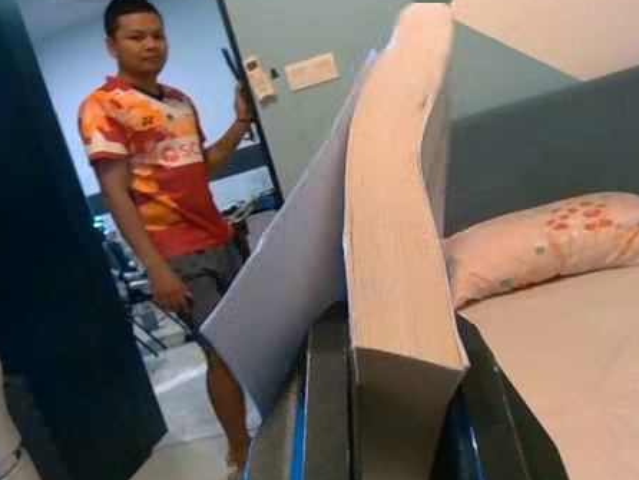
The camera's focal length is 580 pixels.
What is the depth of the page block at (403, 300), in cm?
8.0
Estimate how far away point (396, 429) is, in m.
0.077
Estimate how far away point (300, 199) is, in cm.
9.9
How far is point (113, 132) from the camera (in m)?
1.656
